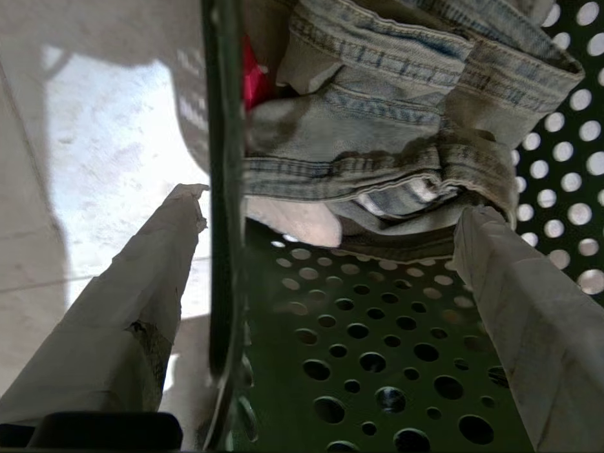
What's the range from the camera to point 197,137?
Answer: 42.4 cm
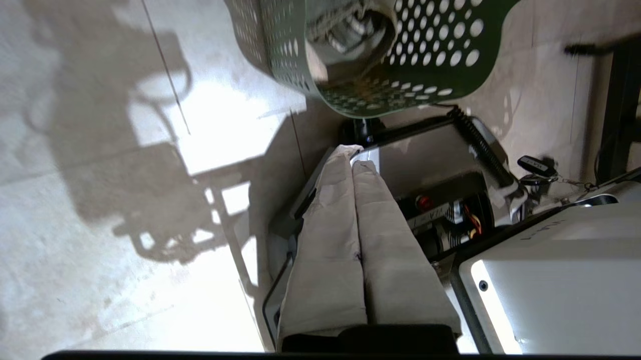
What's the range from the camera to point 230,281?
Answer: 74.6 cm
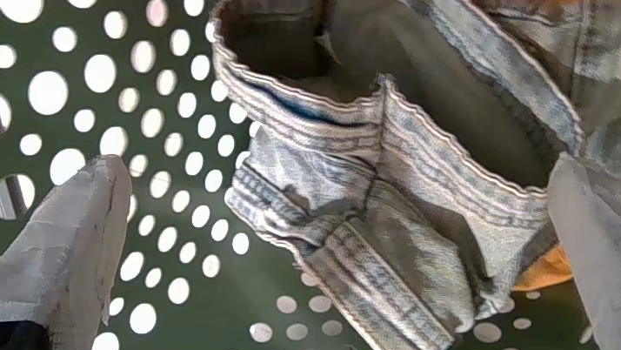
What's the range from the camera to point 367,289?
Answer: 23.8 cm
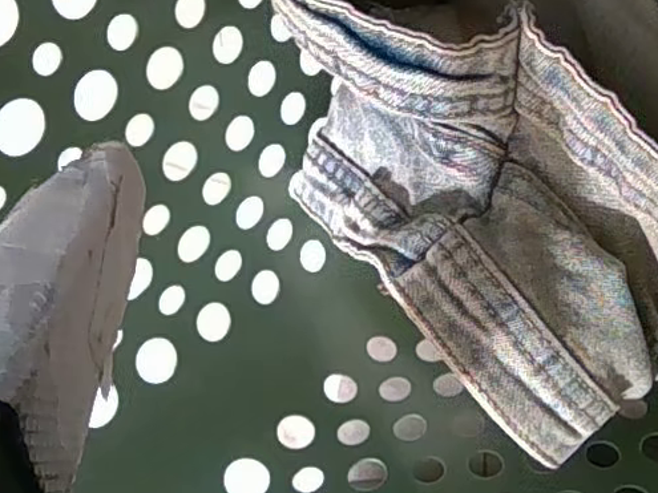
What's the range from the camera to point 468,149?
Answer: 23.4 cm
